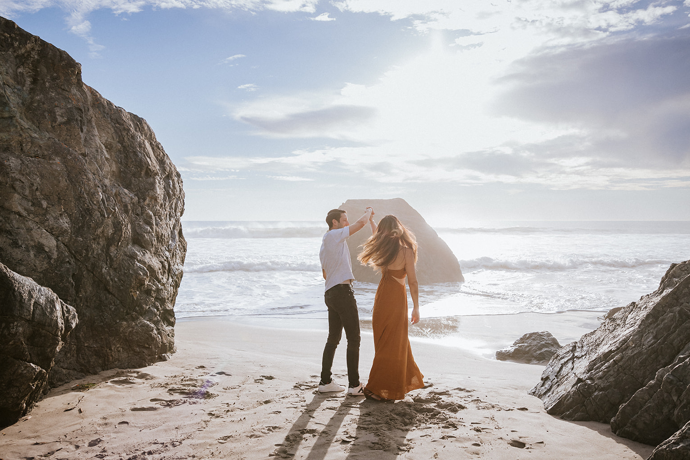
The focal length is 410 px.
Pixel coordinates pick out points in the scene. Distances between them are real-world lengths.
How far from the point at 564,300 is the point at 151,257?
11.0 metres

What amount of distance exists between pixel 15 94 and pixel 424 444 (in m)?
5.24

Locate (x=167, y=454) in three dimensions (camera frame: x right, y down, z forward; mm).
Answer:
(-1309, 1660, 3020)

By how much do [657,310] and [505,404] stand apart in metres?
1.70

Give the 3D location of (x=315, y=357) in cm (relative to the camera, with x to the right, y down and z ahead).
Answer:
(-48, 207, 660)

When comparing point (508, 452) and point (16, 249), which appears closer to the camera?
point (508, 452)

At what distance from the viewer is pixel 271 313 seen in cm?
1021

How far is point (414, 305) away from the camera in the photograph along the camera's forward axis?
447cm

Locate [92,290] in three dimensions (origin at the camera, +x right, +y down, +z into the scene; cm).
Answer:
(-287, 68, 466)

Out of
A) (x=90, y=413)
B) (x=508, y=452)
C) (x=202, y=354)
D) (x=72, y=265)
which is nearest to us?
(x=508, y=452)

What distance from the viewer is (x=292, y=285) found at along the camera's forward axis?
14484 mm

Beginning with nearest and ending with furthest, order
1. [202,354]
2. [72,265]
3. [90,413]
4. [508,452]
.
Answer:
[508,452] < [90,413] < [72,265] < [202,354]

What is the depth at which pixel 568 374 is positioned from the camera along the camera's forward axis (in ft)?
14.3

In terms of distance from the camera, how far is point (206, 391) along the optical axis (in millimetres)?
4450

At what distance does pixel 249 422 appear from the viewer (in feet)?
11.8

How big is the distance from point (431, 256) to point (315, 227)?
114 feet

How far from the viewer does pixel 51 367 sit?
12.6ft

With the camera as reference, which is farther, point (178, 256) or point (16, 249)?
point (178, 256)

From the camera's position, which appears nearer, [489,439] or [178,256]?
[489,439]

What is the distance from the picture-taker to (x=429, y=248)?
14.0 metres

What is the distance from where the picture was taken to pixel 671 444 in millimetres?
2533

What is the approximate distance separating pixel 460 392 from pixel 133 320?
405cm

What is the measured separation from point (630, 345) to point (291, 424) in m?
3.18
